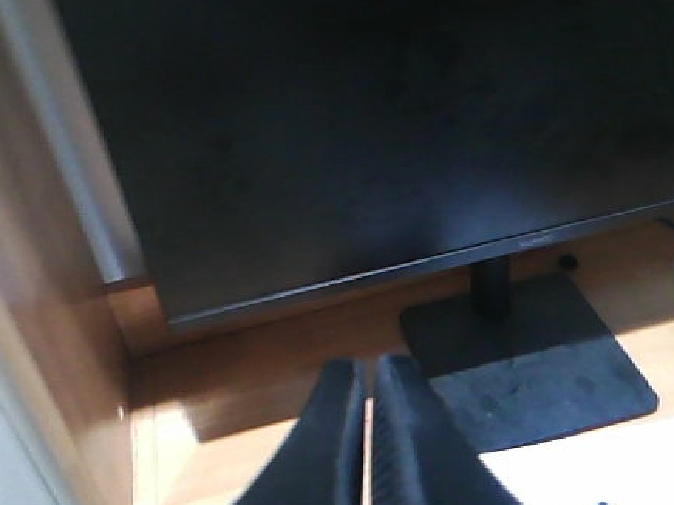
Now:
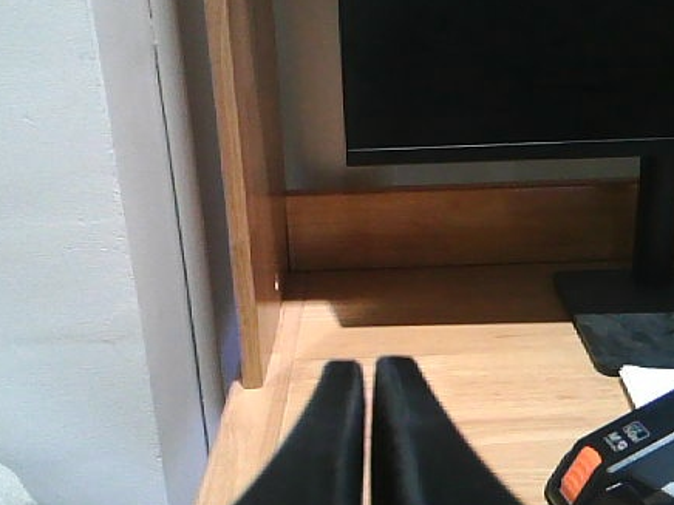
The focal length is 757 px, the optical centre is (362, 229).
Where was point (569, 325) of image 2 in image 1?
hidden
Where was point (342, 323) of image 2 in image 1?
[200, 436]
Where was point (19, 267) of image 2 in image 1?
out of view
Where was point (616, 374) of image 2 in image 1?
hidden
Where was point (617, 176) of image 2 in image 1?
hidden
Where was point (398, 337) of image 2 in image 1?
[262, 446]
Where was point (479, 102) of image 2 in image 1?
[302, 248]
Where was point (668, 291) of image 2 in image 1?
[507, 325]
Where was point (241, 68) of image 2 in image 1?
[24, 286]
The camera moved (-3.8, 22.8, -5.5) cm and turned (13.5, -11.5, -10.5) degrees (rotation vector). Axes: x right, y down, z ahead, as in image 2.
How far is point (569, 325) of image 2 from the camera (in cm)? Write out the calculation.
In image 1: hidden, so can't triangulate
Estimated depth ~ 64.7 cm
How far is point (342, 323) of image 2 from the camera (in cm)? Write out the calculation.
In image 1: (200, 436)
Lens distortion: small
Corrected for the turn = (200, 436) rotated by (-13.5, 11.5, 10.5) degrees = (292, 613)
Shift in y = 613 - 323 = 290 px
Pixels from centre = 613 - 229 = 384 px
Depth = (focal length * move down - pixels from centre * move ahead) / shift = (757 * 22.8 - 384 * (-5.5)) / 290 = (17259.6 - (-2112)) / 290 = 19371.6 / 290 = 66.8 cm
